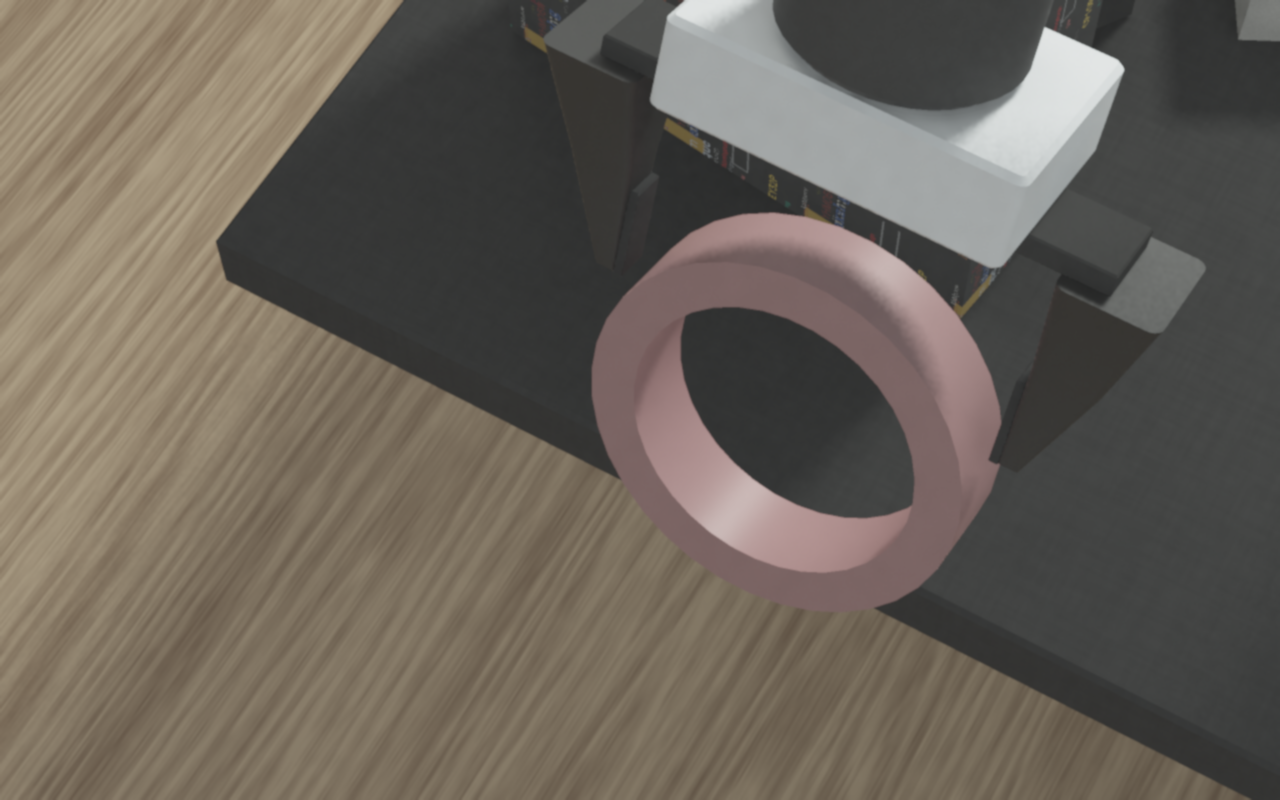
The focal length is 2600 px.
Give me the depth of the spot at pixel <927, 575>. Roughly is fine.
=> about 625 millimetres
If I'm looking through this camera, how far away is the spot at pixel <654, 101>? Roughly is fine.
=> about 566 millimetres
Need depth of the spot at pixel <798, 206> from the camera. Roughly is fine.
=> about 919 millimetres
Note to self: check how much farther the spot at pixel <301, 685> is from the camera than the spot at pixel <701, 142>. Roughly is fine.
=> about 681 millimetres
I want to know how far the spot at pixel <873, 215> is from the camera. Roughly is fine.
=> about 890 millimetres
